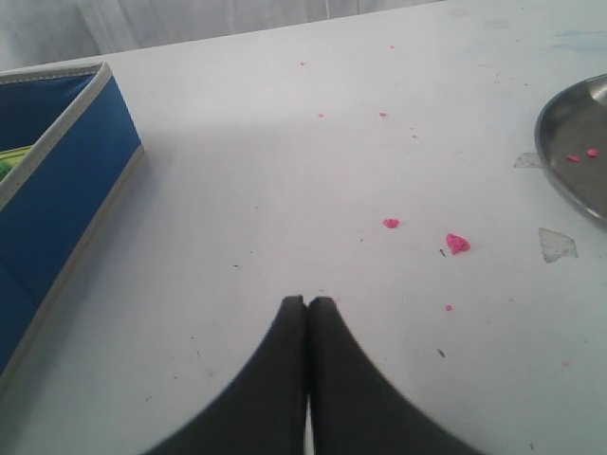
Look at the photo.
How far is the surface at [25, 410] from me, looking through this camera? Tell me briefly.
The depth is 10.4 inches.
Estimate the true distance between the surface at [392, 368] and the surface at [482, 47]. Tell me briefly.
roughly 16.9 inches
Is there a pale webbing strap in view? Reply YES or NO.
NO
Point to a blue fabric box.
[57, 191]
